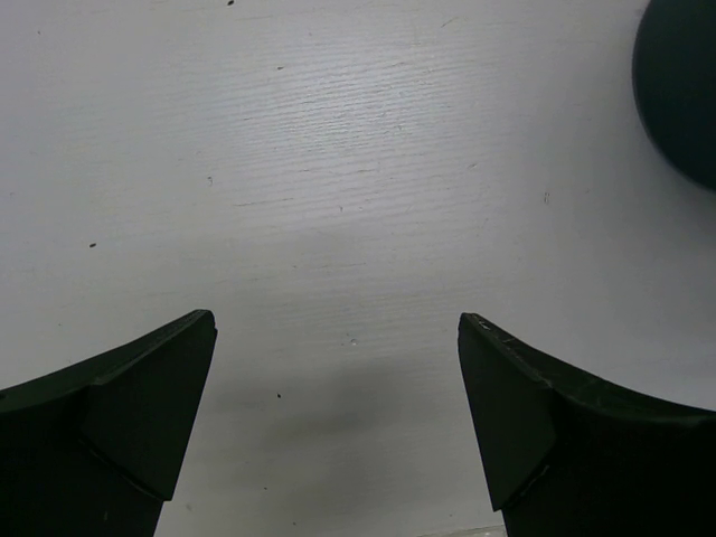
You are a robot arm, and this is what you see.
- How far off is point <121, 291> from whoever took this picture (millimetres)? Format: JSON
- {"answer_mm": 250}
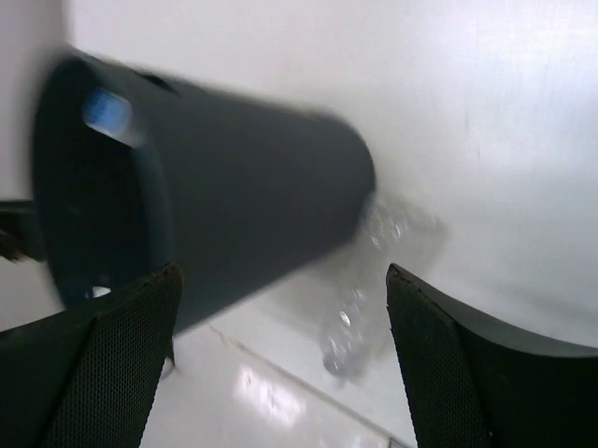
- How far off is point <431, 405> from whoever took this picture (millimetres)? Format: JSON
- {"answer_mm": 98}
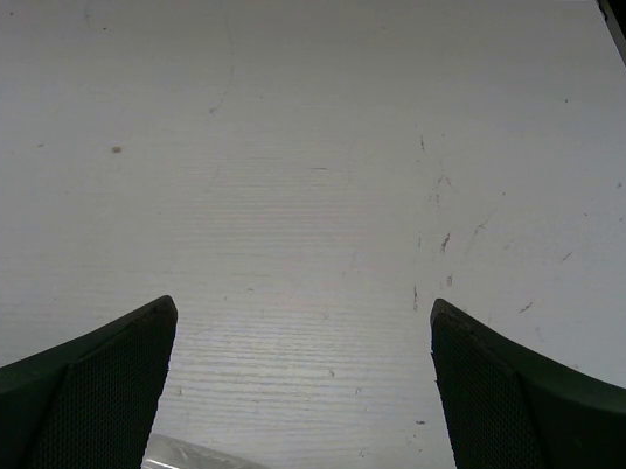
- How far off is point <297, 64> from whoever took this picture (millimetres)? Format: JSON
- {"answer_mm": 369}
